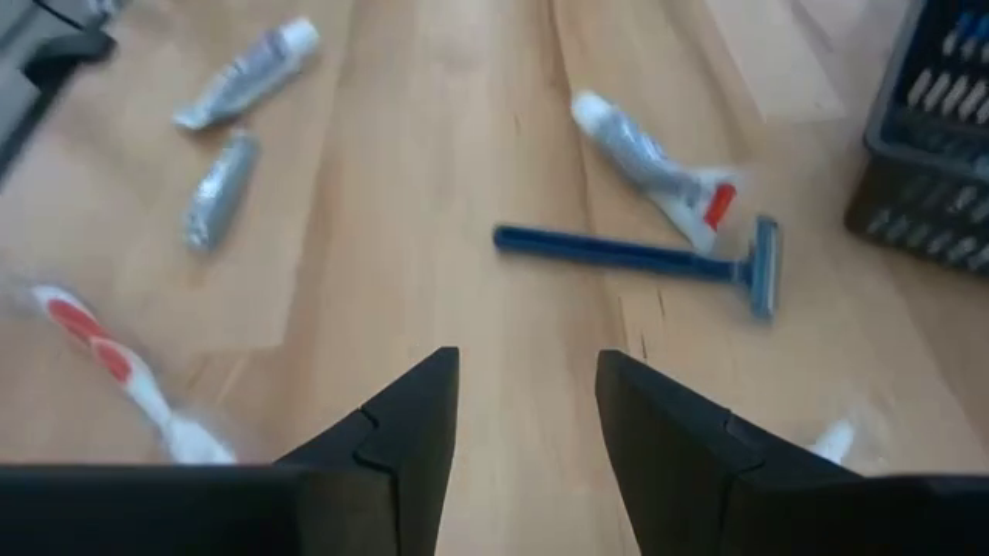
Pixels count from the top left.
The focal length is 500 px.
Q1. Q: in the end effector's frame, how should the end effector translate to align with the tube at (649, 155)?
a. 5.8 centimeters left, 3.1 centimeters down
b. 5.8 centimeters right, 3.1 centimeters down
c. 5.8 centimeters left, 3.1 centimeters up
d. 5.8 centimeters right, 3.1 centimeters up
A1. d

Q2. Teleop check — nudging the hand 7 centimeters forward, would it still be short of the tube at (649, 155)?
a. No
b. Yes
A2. b

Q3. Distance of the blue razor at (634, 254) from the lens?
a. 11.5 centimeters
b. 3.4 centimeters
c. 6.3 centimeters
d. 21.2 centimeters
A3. d

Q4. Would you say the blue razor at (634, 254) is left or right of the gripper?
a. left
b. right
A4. b

